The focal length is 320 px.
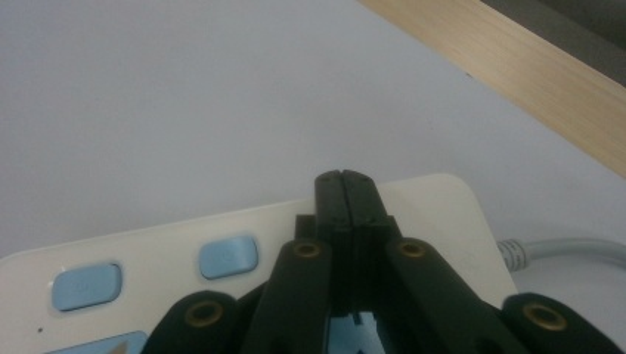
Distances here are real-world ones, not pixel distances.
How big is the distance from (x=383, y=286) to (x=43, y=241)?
0.456 feet

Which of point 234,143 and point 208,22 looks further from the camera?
point 208,22

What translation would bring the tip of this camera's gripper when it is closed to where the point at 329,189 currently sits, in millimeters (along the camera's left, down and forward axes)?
(4, -3, -19)

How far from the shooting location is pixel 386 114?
17.3cm

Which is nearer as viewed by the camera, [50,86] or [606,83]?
[50,86]

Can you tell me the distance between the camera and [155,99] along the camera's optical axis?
163 millimetres

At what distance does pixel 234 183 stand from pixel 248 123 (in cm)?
3.4

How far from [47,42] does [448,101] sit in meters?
0.221

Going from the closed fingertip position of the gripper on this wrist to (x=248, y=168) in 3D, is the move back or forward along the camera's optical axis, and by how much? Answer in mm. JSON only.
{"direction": "forward", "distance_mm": 40}

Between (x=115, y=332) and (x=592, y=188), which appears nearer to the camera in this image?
(x=115, y=332)

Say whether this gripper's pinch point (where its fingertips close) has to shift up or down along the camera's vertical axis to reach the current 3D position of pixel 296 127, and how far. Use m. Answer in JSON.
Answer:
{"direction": "up", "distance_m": 0.032}

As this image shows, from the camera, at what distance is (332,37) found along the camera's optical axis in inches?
7.59

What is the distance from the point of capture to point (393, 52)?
19.3 cm

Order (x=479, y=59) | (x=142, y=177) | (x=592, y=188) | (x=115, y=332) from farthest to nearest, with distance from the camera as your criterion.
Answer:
(x=479, y=59) > (x=592, y=188) > (x=142, y=177) > (x=115, y=332)

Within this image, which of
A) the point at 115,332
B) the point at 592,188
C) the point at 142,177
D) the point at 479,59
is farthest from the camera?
the point at 479,59

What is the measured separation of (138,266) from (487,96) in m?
0.193

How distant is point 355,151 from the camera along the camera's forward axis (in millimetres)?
162

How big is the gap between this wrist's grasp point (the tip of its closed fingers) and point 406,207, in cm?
2.7

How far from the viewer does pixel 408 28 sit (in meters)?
0.235

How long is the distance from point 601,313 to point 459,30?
0.200 meters

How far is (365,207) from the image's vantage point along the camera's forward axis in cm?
8.4

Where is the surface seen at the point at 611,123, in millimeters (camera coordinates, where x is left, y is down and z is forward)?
(-205, -37, 219)

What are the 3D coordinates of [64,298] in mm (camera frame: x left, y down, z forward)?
(74, 36, 94)

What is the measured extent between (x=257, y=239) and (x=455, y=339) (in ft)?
0.237

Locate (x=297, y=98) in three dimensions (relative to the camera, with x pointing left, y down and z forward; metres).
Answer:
(0.008, -0.042, 0.172)

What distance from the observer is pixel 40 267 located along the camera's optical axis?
0.323 ft

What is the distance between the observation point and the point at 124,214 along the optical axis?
13.8 centimetres
